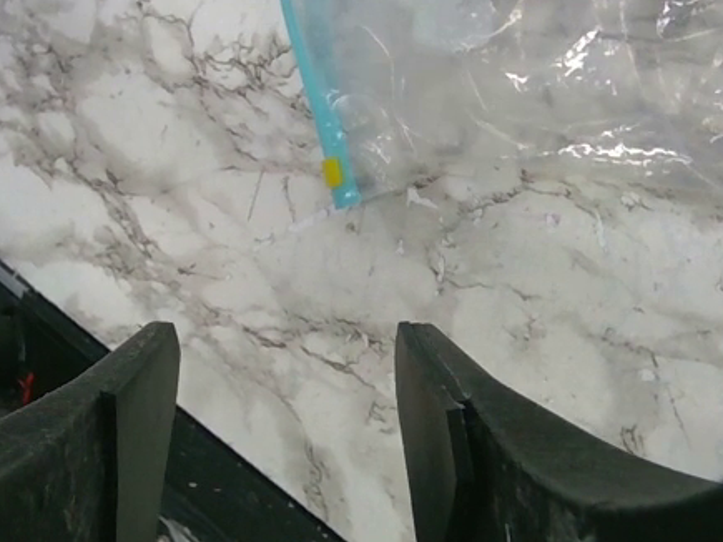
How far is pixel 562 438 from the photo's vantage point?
0.088 metres

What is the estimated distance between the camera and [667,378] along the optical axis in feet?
0.994

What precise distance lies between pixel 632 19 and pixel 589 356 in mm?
145

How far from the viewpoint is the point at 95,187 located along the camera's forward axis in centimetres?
46.7

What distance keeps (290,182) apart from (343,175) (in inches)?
1.64

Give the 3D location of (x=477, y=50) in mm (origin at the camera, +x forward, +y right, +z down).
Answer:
(341, 55, -104)

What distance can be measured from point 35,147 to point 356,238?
0.270 metres

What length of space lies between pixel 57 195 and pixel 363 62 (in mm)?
247

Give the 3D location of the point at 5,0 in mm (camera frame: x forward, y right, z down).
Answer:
(515, -266, -202)

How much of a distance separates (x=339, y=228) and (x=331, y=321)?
4.9 centimetres

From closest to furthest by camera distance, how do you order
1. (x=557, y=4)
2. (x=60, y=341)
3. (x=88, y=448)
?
(x=88, y=448) < (x=557, y=4) < (x=60, y=341)

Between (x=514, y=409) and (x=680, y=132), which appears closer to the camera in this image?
(x=514, y=409)

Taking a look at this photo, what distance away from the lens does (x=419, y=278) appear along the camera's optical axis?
356 mm

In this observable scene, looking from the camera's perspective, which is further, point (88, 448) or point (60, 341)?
point (60, 341)

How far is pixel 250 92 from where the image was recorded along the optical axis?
40.5 cm

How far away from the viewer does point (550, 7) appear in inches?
12.78

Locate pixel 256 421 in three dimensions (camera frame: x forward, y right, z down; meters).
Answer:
(0.403, -0.059, 0.084)

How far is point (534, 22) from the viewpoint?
0.328 metres

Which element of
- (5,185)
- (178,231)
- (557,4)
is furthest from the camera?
(5,185)

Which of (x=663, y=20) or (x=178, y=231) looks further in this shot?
(x=178, y=231)

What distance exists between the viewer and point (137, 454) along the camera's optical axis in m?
0.109

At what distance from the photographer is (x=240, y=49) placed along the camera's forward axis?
408 mm

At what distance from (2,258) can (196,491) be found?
9.27 inches
